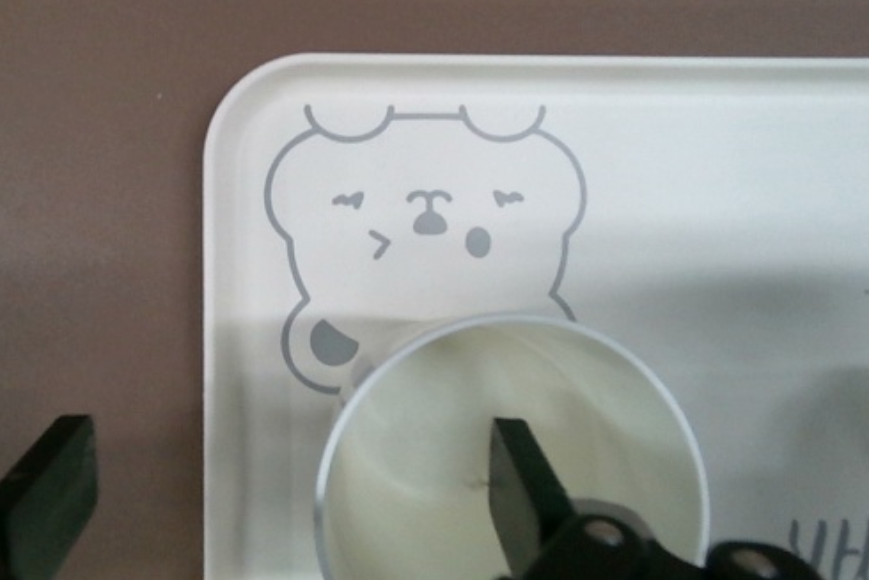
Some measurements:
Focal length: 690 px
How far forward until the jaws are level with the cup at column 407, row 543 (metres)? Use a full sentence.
For the fingertips to be even with the cup at column 407, row 543, the arm must advance 0.033 m.
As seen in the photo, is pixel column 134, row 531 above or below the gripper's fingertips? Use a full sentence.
In the photo, pixel column 134, row 531 is below the gripper's fingertips.
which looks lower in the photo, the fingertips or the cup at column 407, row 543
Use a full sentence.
In the photo, the cup at column 407, row 543 appears lower than the fingertips.
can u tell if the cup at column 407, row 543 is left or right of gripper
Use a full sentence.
With the gripper as reference, the cup at column 407, row 543 sits to the right.
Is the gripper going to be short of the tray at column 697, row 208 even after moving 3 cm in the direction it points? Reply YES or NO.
YES.
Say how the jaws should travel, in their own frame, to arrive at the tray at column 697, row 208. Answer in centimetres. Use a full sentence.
In the tool frame, the offset from the fingertips to the tray at column 697, row 208 is 12.9 cm to the right, 5.3 cm up and 6.5 cm forward.
